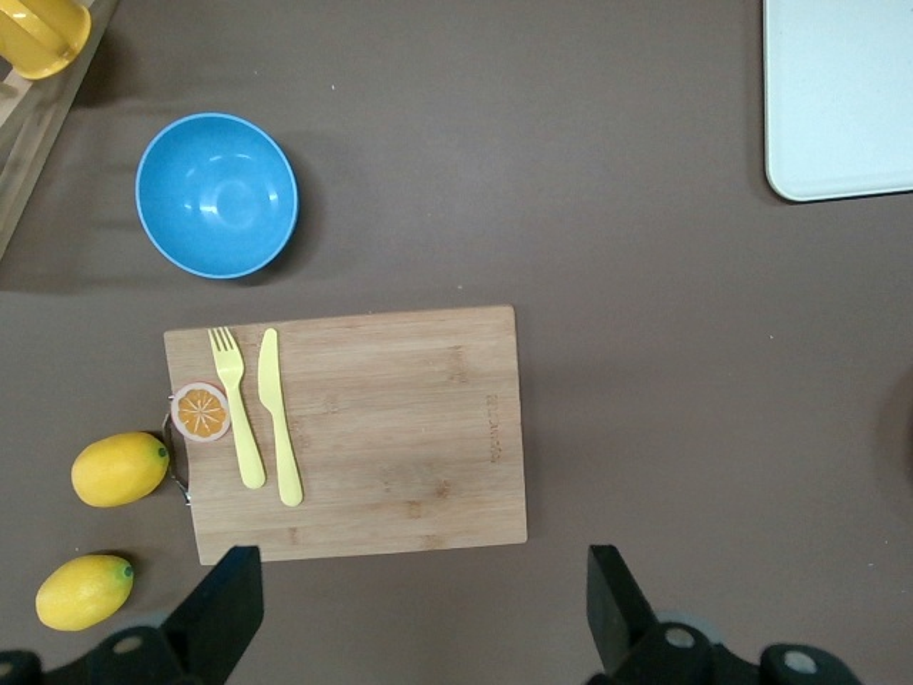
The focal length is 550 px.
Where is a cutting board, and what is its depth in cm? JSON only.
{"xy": [358, 428], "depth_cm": 53.1}
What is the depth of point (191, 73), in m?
0.494
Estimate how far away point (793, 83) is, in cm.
49.9
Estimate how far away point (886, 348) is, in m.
0.539
